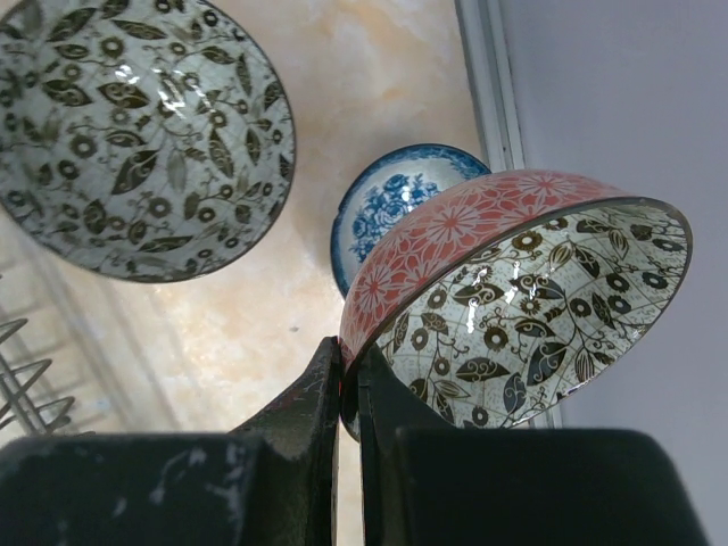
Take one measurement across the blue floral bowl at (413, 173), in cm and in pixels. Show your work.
True size ≈ 9.8 cm
Edge pixels: (331, 252), (455, 148)
Apparent size = √((455 − 331)² + (252 − 148)²) = 162 px
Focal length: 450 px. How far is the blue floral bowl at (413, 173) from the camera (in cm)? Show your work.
Distance from the camera = focal length × true size / apparent size = 450 × 9.8 / 162 = 27.2 cm
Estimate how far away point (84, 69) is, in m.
0.189
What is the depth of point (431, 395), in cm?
16.6
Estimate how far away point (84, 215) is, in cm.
19.6
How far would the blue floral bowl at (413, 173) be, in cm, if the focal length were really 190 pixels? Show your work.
Distance from the camera = focal length × true size / apparent size = 190 × 9.8 / 162 = 11.5 cm
